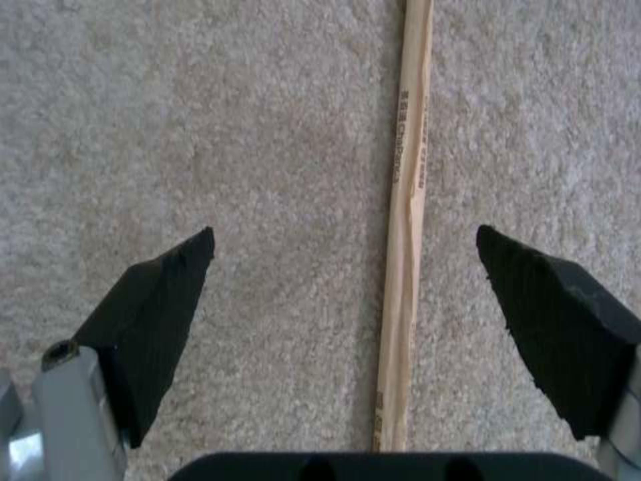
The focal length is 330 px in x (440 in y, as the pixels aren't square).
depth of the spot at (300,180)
about 15.0 cm

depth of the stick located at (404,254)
about 14.4 cm

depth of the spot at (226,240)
about 14.0 cm

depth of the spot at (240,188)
about 14.5 cm

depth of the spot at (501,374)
about 15.6 cm

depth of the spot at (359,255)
about 15.1 cm

